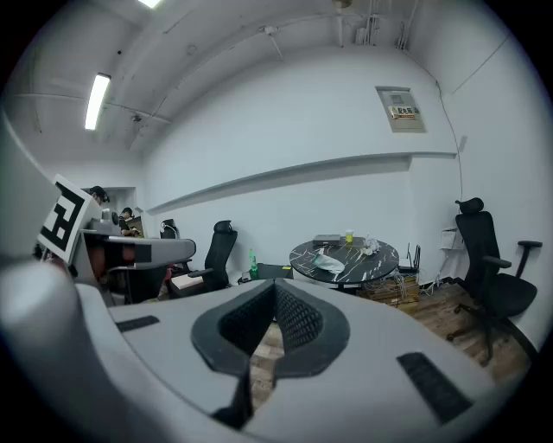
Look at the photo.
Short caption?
Fisheye view of a white-walled workroom
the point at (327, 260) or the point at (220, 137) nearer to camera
the point at (327, 260)
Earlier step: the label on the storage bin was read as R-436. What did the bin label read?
The bin label read R-436.
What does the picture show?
A wide fisheye view of a white-walled room with black office chairs, a round dark marbled table holding assorted items, and a grey and black device in the foreground.
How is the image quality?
Soft, with strong fisheye distortion and dark corners
